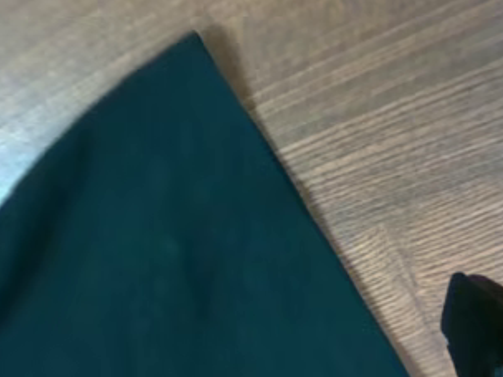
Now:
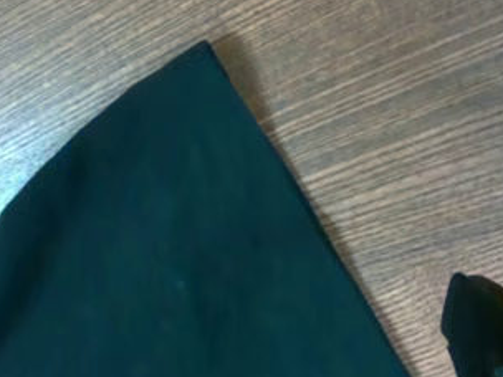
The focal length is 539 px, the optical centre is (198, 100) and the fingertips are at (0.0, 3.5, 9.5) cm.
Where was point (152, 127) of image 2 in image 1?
[148, 109]
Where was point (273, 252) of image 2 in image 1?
[255, 217]
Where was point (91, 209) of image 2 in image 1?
[93, 184]
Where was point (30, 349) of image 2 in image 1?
[37, 315]
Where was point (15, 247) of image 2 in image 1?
[23, 222]
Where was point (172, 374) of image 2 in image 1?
[167, 330]
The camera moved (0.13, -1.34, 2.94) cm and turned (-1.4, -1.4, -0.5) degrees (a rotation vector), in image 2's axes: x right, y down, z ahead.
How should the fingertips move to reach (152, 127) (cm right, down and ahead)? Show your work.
Same point in image 1: (148, 109)
Lens distortion: small
Corrected for the turn = (148, 109) rotated by (1.4, 1.4, 0.5) degrees = (161, 95)
Disparity in y = 95 - 127 = -32 px
Pixels from centre = 95 - 100 = -5 px
Depth = (focal length · move down - pixels from centre · move ahead) / disparity = (539 · (-1.34) - (-5) · 2.94) / (-32) = (-722.26 - (-14.7)) / (-32) = -707.56 / (-32) = 22.1 cm
Right of the camera = (x - centre x) · depth / focal length = (152 - 198) · 22.1 / 539 = -1.9 cm
Down from the camera = (y - centre y) · depth / focal length = (127 - 100) · 22.1 / 539 = 1.1 cm
From the fingertips = (right, down, depth) - fingertips = (-1.9, 1.1, 22.1) - (0.0, 3.5, 9.5) = (-1.9, -2.4, 12.6) cm
Between the fingers? no
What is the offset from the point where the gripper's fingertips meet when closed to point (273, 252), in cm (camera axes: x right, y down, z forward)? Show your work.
Same point in image 1: (255, 217)
Lens distortion: small
Corrected for the turn = (255, 217) rotated by (1.4, 1.4, 0.5) degrees = (267, 204)
Disparity in y = 204 - 252 = -48 px
Pixels from centre = 204 - 100 = 104 px
Depth = (focal length · move down - pixels from centre · move ahead) / disparity = (539 · (-1.34) - 104 · 2.94) / (-48) = (-722.26 - 305.76) / (-48) = -1028.02 / (-48) = 21.4 cm
Right of the camera = (x - centre x) · depth / focal length = (273 - 198) · 21.4 / 539 = 3.0 cm
Down from the camera = (y - centre y) · depth / focal length = (252 - 100) · 21.4 / 539 = 6.0 cm
From the fingertips = (right, down, depth) - fingertips = (3.0, 6.0, 21.4) - (0.0, 3.5, 9.5) = (3.0, 2.5, 11.9) cm
Between the fingers? no
